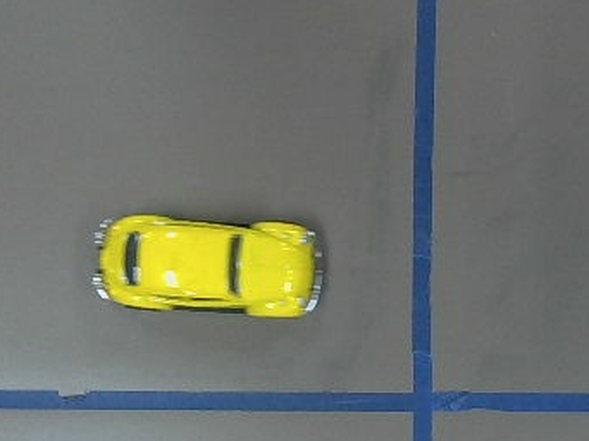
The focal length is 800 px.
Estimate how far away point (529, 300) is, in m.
0.423
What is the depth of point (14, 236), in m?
0.418
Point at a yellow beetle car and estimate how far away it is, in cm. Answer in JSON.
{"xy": [161, 262], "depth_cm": 39.5}
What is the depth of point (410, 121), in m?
0.419
